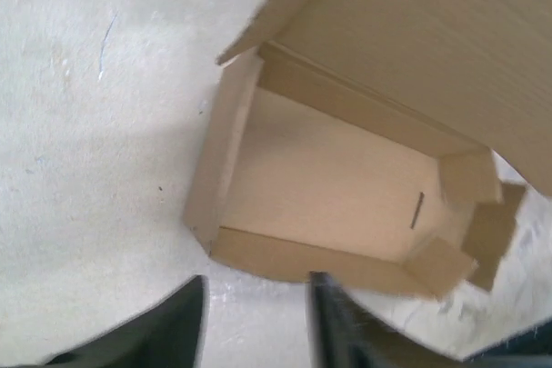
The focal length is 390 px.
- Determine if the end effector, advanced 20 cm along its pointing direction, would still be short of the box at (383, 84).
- No.
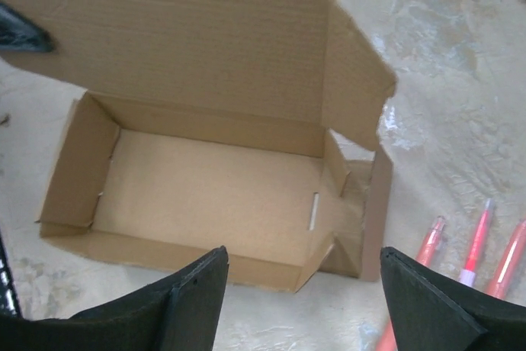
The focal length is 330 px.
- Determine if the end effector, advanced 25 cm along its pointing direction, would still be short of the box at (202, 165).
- No.
